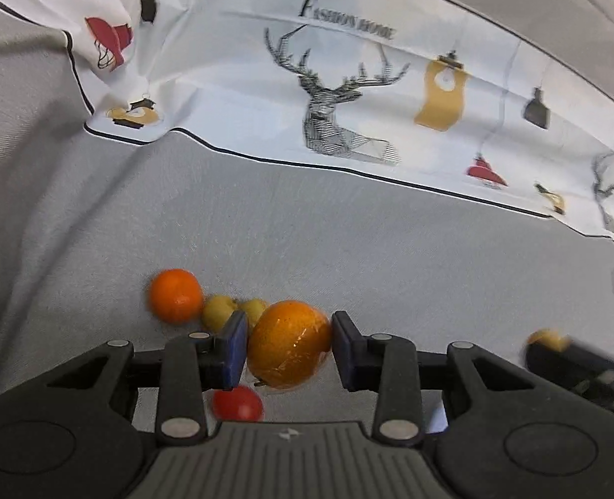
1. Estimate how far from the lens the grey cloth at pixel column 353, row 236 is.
~35.7 cm.
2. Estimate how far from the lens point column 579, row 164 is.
~54.6 cm.
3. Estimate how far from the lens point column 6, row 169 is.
~17.5 cm.
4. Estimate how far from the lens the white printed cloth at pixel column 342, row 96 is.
~44.2 cm.
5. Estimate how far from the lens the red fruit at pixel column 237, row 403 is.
~21.8 cm.
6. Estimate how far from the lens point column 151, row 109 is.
~37.7 cm.
